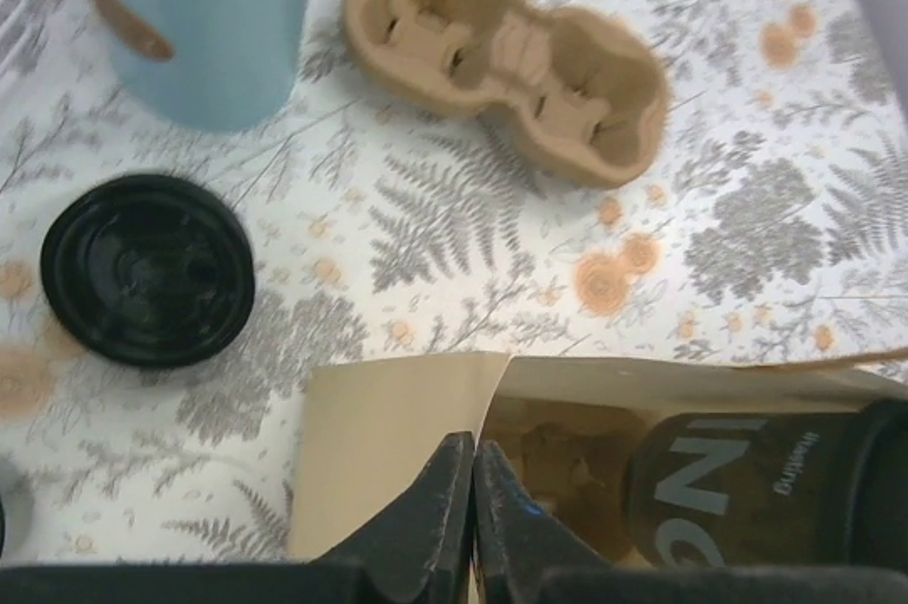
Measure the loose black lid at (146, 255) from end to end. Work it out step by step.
Real size ≈ 9.0 cm
Edge pixels: (146, 173), (146, 368)
Size in pixels = 368 − 173 = 195 px
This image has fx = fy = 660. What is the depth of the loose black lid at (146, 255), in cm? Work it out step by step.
Distance from the camera = focal length × real size / size in pixels = 660 × 9.0 / 195 = 30.5 cm
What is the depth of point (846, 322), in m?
0.557
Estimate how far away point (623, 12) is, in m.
0.500
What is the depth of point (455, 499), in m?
0.103
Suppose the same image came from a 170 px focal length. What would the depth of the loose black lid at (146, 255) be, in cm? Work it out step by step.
Distance from the camera = focal length × real size / size in pixels = 170 × 9.0 / 195 = 7.8 cm
